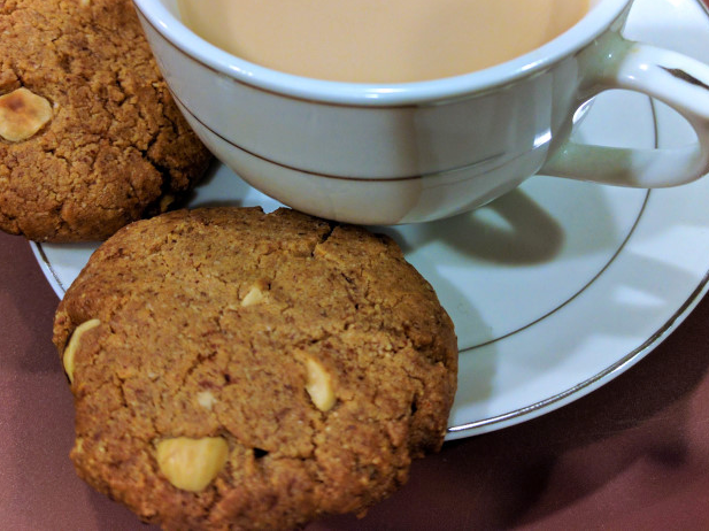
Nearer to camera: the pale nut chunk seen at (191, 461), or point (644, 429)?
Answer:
The pale nut chunk seen at (191, 461).
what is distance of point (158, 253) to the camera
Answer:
0.211 m.
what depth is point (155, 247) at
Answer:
0.213 m.
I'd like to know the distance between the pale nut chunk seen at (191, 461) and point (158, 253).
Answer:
0.046 m.
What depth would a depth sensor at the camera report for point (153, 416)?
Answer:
0.188 m.
